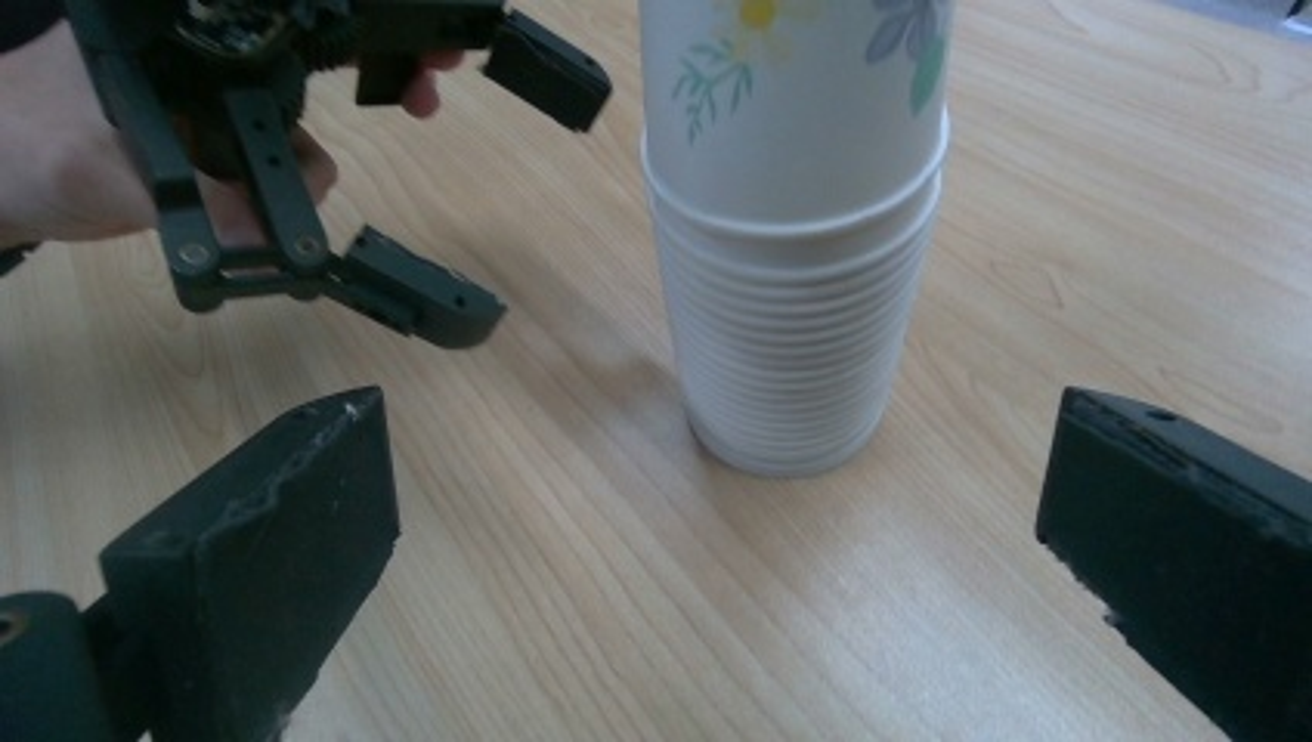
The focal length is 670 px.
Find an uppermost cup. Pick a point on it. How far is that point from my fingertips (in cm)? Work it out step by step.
Where the fingertips would meet: pixel (707, 422), depth: about 11.2 cm
Uppermost cup: pixel (790, 85), depth: about 11.6 cm
Ahead = object depth - fingertip depth = 11.6 - 11.2 = 0.4 cm
Right of the fingertips: about 1.5 cm
Down from the fingertips: about -5.8 cm
Straight-line distance = sqrt(ahead^2 + right^2 + down^2) = sqrt(0.4^2 + 1.5^2 + (-5.8)^2) = 6.0 cm
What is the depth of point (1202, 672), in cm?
6.9
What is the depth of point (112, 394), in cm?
29.6
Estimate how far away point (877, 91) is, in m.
0.120
